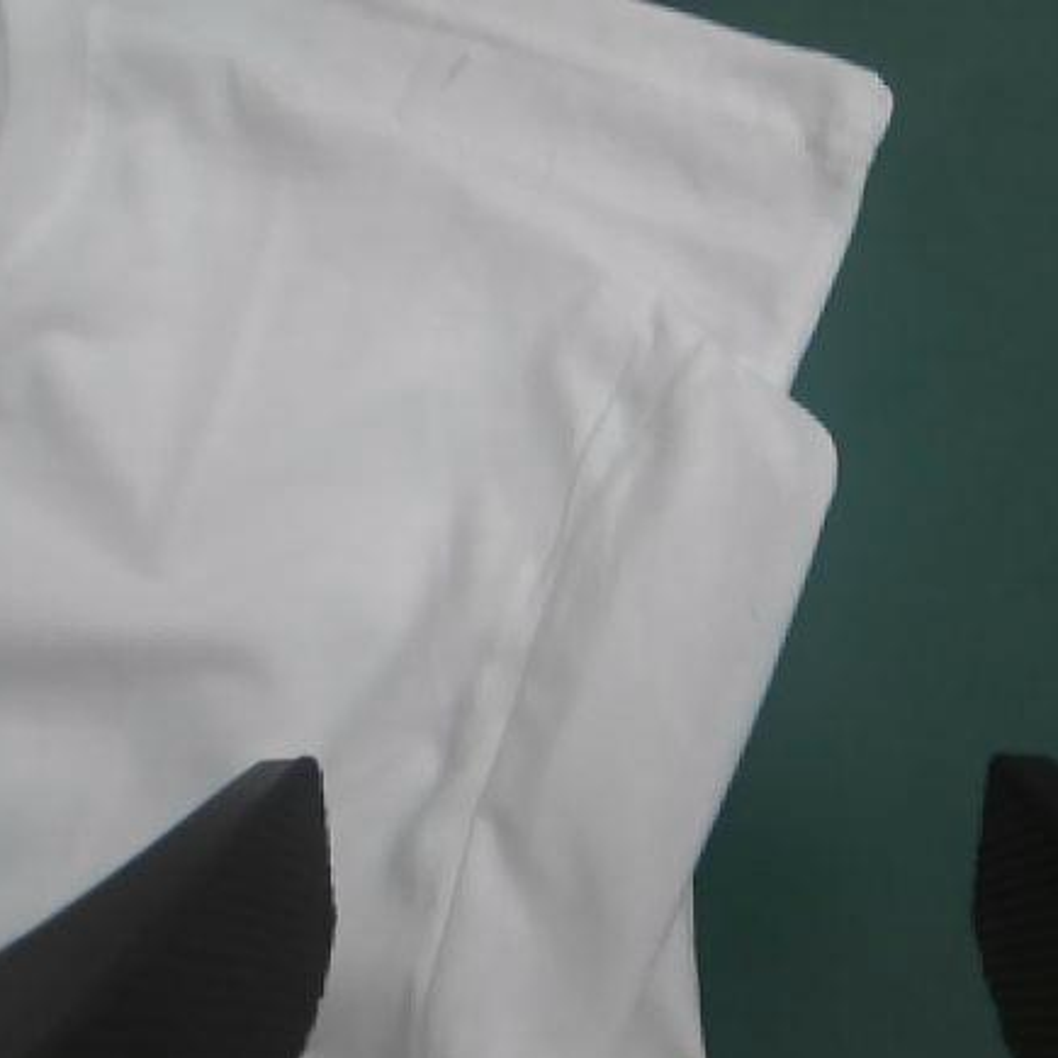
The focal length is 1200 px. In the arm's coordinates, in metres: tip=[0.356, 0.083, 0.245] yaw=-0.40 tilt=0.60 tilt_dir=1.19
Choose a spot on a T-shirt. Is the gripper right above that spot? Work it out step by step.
T-shirt: at (329, 353)
Spot straight below the gripper: (640, 827)
Gap right in the image: about -0.079 m
Gap up in the image: about 0.113 m
Image right, in the arm's axes = (cos(yaw), sin(yaw)) = (cos(-0.40), sin(-0.40)) = (0.921, -0.389)
Image up, in the arm's axes = (-sin(yaw), cos(yaw)) = (0.389, 0.921)
Move = gap right * image right + gap up * image up = -0.079 * (0.921, -0.389) + 0.113 * (0.389, 0.921) = (-0.029, 0.135) m
Target = tip + move = (0.356, 0.083) + (-0.029, 0.135) = (0.327, 0.218) m
Length of the move = sqrt((-0.029)^2 + 0.135^2) = 0.138 m
Lined up (within 0.02 m)? 0.138 >= 0.02, so no
